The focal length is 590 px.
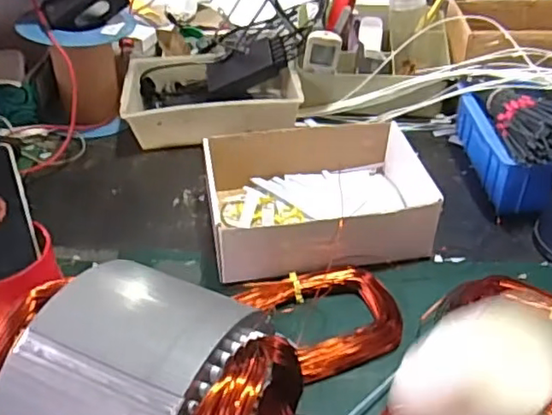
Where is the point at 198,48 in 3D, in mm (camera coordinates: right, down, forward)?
(-119, -251, 943)

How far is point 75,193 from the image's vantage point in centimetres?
76.0

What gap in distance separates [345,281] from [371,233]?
57 mm

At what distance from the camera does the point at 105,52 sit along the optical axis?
0.872 metres

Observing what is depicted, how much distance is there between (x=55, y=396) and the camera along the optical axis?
1.036 feet

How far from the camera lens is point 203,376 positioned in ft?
1.057

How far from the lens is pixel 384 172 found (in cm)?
77.0

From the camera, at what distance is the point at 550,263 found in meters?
0.645

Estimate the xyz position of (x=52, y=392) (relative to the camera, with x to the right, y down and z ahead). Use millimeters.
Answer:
(-115, 95, 317)

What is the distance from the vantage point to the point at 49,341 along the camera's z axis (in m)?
0.332

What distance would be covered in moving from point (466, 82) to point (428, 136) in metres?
0.101

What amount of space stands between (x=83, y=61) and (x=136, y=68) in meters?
0.083

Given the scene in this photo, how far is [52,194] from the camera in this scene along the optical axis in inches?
29.77

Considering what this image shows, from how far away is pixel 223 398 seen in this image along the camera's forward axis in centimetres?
30.9

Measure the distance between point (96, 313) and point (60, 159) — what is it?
0.513m

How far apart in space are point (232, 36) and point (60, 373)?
2.345ft

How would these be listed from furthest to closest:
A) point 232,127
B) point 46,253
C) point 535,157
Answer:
point 232,127, point 535,157, point 46,253

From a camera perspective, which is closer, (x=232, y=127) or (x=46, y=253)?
(x=46, y=253)

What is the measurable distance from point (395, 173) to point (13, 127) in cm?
52.4

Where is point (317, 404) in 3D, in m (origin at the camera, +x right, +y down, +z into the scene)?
(0.037, 0.169, 0.512)

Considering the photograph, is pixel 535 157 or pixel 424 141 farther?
pixel 424 141

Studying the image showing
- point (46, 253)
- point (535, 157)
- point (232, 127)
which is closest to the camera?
point (46, 253)

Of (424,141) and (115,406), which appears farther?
(424,141)
